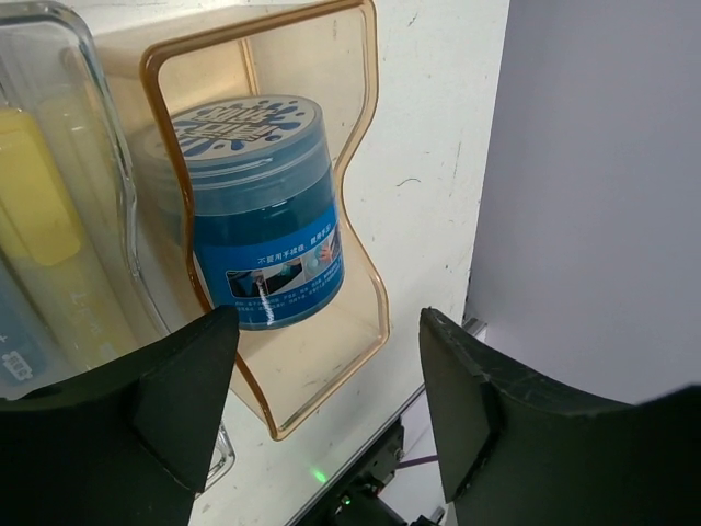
Need depth of the tan-orange bin located at (359,283) from the camera. In cm, please. Answer in JSON. Answer: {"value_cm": 30.6}
Can you measure the tan-orange bin located at (359,283) to the blue roll located at (261,208)? In cm, please. Answer in JSON. Answer: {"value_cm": 18.0}
Could you figure out which of the pale yellow stick located at (33,186) and the spot at (150,216) is farther away? Answer in JSON. Answer: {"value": "spot at (150,216)"}
